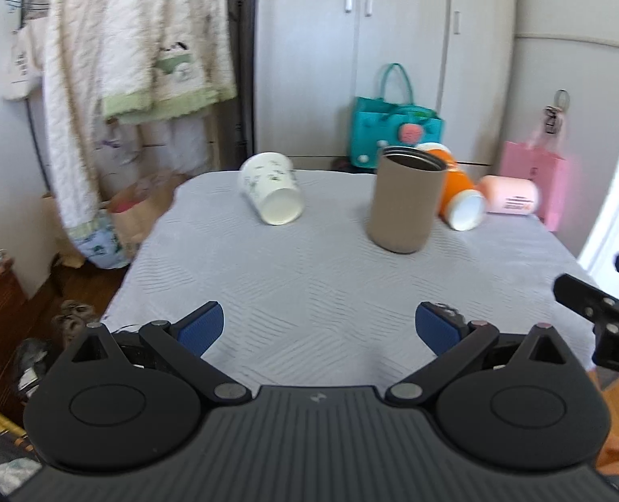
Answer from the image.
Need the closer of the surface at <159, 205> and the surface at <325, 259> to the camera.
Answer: surface at <325, 259>
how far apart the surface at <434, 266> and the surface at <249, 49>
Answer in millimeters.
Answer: 908
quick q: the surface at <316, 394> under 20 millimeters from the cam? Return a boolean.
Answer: False
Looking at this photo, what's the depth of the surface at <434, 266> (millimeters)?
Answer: 308
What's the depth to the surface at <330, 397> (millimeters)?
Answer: 56
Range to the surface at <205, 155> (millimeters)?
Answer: 1042
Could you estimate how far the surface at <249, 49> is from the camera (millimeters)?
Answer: 809
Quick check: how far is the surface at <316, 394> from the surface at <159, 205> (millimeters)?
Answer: 1030
